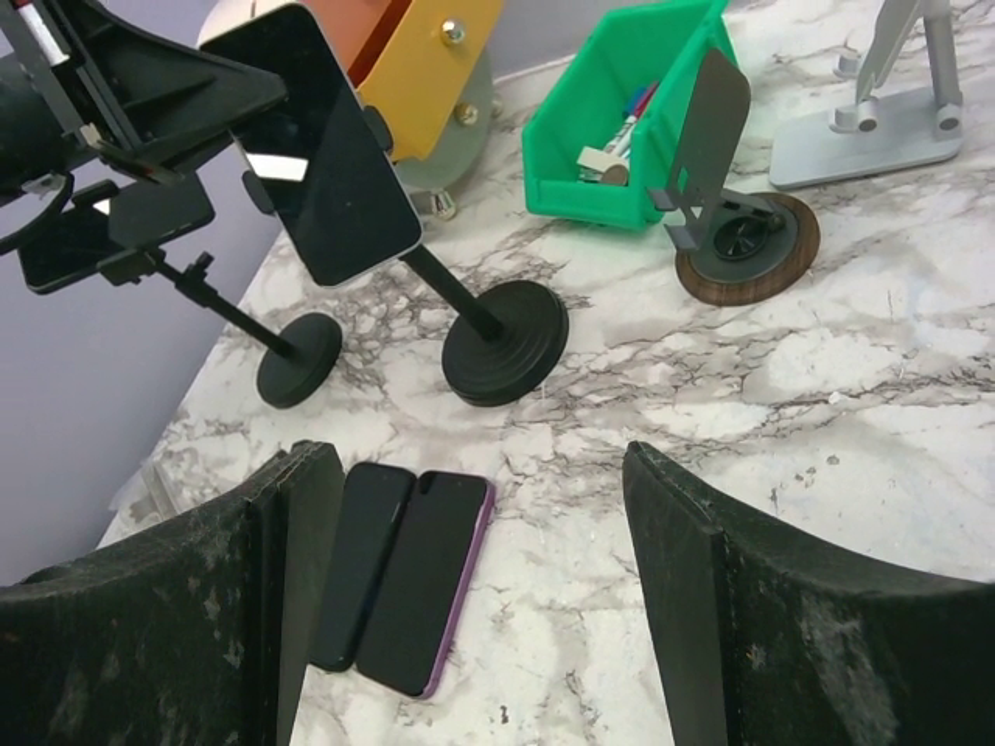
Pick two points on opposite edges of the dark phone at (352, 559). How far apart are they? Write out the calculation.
Real size: about 14.8 cm
Endpoints: (316, 664), (386, 467)
Size in the image = sqrt((386 - 316)^2 + (664 - 467)^2) = 209 px
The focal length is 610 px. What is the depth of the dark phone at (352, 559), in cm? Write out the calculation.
Depth = focal length * real size / size in the image = 610 * 14.8 / 209 = 43.2 cm
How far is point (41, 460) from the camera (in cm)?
69.9
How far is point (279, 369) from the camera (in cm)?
63.9
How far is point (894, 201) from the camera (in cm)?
37.5
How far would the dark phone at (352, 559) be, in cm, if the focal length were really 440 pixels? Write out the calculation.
Depth = focal length * real size / size in the image = 440 * 14.8 / 209 = 31.2 cm
